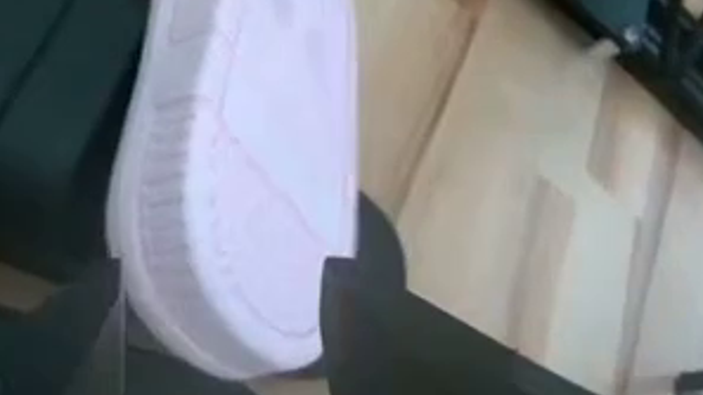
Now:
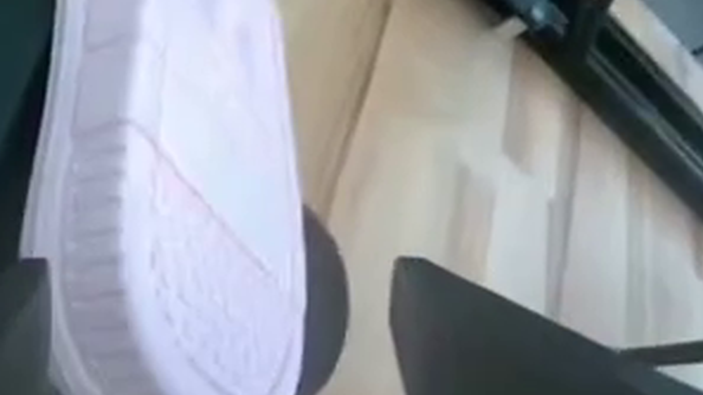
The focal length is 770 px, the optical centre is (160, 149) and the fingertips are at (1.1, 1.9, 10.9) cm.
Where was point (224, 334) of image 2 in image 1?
[273, 277]
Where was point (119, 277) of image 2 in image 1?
[183, 213]
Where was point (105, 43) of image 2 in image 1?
[186, 37]
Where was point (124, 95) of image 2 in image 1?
[196, 77]
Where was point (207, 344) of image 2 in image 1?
[256, 277]
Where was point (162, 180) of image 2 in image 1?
[222, 144]
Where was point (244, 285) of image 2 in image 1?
[294, 238]
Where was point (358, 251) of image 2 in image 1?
[425, 244]
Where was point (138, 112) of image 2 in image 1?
[206, 90]
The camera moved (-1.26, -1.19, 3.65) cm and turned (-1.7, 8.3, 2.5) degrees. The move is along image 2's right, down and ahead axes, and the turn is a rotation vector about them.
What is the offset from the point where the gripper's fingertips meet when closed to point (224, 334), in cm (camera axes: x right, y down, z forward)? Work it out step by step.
Same point in image 1: (273, 277)
Lens distortion: small
Corrected for the turn = (273, 277) rotated by (1.7, -8.3, -2.5) degrees = (165, 250)
Parallax in y = 250 - 334 = -84 px
Pixels from centre = 250 - 149 = 101 px
Depth = (focal length * move down - pixels from centre * move ahead) / parallax = (770 * (-1.19) - 101 * 3.65) / (-84) = (-916.3 - 368.65) / (-84) = -1284.95 / (-84) = 15.3 cm
Right of the camera = (x - centre x) * depth / focal length = (224 - 160) * 15.3 / 770 = 1.3 cm
Down from the camera = (y - centre y) * depth / focal length = (334 - 149) * 15.3 / 770 = 3.7 cm
From the fingertips = (right, down, depth) - fingertips = (1.3, 3.7, 15.3) - (1.1, 1.9, 10.9) = (0.2, 1.8, 4.4) cm
Between the fingers? no
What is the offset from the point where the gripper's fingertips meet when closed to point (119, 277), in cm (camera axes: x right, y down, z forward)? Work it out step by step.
Same point in image 1: (183, 213)
Lens distortion: small
Corrected for the turn = (183, 213) rotated by (1.7, -8.3, -2.5) degrees = (73, 192)
Parallax in y = 192 - 277 = -85 px
Pixels from centre = 192 - 149 = 43 px
Depth = (focal length * move down - pixels from centre * move ahead) / parallax = (770 * (-1.19) - 43 * 3.65) / (-85) = (-916.3 - 156.95) / (-85) = -1073.25 / (-85) = 12.6 cm
Right of the camera = (x - centre x) * depth / focal length = (119 - 160) * 12.6 / 770 = -0.7 cm
Down from the camera = (y - centre y) * depth / focal length = (277 - 149) * 12.6 / 770 = 2.1 cm
From the fingertips = (right, down, depth) - fingertips = (-0.7, 2.1, 12.6) - (1.1, 1.9, 10.9) = (-1.8, 0.2, 1.7) cm
Between the fingers? maybe
